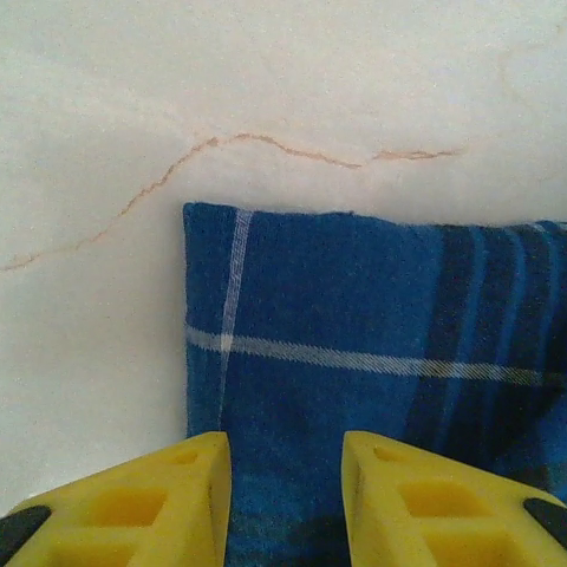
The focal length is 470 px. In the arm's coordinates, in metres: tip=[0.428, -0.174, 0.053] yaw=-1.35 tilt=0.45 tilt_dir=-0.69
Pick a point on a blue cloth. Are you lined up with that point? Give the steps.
Blue cloth: at (494, 349)
Where the gripper would land: (255, 413)
Offset right in the image ≈ 0.065 m
Offset up in the image ≈ 0.011 m
Image right, in the arm's axes = (cos(yaw), sin(yaw)) = (cos(-1.35), sin(-1.35)) = (0.219, -0.976)
Image up, in the arm's axes = (-sin(yaw), cos(yaw)) = (0.976, 0.219)
Move = offset right × image right + offset up × image up = 0.065 × (0.219, -0.976) + 0.011 × (0.976, 0.219) = (0.025, -0.061) m
New position = tip + move = (0.428, -0.174) + (0.025, -0.061) = (0.453, -0.235) m
Distance to move = √(0.025² + (-0.061)²) = 0.066 m
Lined up (within 0.02 m)? 0.066 ≥ 0.02, so no
